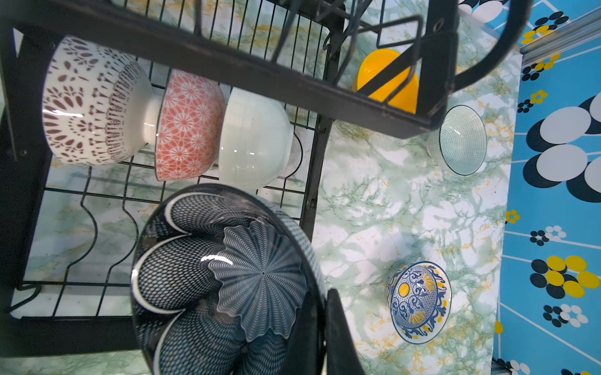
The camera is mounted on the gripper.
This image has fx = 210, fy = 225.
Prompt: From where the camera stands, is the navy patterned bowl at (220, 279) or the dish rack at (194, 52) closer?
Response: It's the dish rack.

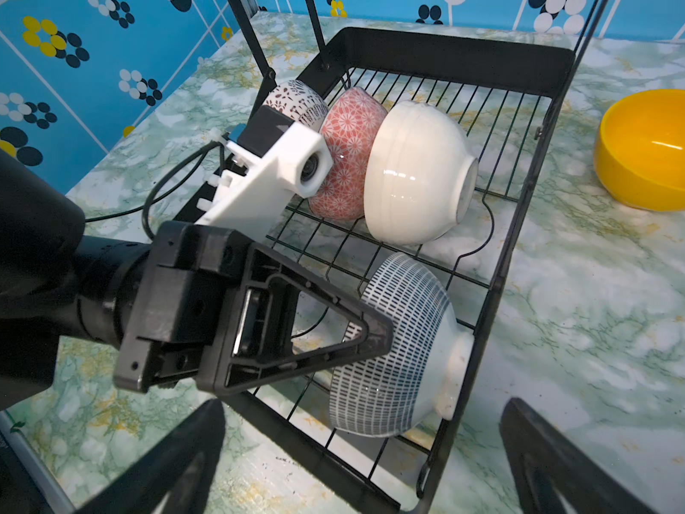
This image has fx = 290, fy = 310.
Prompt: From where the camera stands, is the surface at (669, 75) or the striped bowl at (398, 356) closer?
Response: It's the striped bowl at (398, 356).

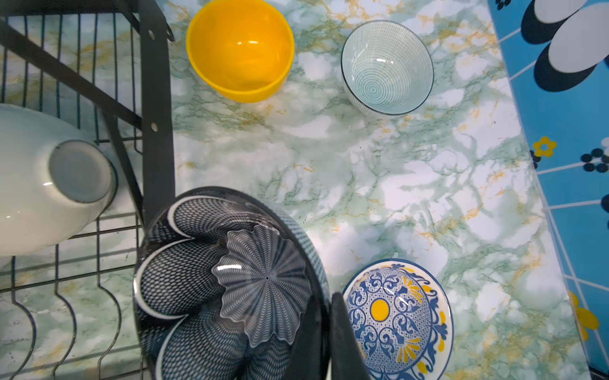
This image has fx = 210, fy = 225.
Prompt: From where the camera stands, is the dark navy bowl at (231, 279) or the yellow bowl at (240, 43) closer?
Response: It's the dark navy bowl.

